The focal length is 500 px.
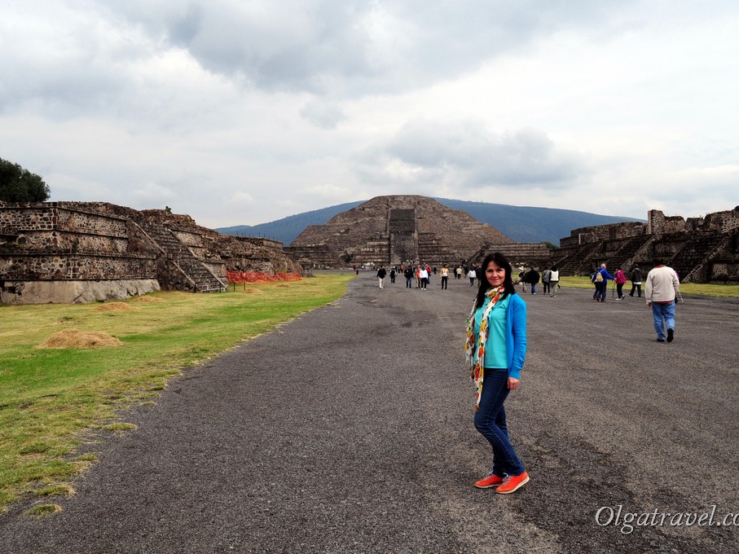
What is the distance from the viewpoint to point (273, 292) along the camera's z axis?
88.5ft

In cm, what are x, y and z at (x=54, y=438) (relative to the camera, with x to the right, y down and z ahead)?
(-294, 151, 467)

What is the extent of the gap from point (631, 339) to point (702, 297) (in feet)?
44.8

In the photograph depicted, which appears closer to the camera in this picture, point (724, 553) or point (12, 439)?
point (724, 553)

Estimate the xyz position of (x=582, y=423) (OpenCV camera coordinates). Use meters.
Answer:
(2.15, 1.48, 5.07)

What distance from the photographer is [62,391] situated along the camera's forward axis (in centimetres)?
633

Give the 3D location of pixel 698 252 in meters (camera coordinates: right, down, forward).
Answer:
(21.45, -1.61, 32.64)

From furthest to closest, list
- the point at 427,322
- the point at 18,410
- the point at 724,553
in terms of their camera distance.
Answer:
the point at 427,322, the point at 18,410, the point at 724,553

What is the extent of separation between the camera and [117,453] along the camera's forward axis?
4.38 m

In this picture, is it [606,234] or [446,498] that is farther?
[606,234]

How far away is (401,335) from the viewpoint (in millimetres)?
11288

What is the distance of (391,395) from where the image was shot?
616 centimetres

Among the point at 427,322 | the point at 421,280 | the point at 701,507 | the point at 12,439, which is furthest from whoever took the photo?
the point at 421,280

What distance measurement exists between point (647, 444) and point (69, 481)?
481cm

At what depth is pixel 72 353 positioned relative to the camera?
8.82 meters

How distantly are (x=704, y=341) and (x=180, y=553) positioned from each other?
10420 millimetres

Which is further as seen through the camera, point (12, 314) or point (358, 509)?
point (12, 314)

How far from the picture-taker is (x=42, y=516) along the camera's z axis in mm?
3294

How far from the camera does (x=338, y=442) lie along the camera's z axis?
4.58 m

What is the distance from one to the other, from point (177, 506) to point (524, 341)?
107 inches

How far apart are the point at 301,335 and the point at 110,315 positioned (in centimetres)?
724

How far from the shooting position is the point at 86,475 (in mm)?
3921

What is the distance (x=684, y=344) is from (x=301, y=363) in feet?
24.1
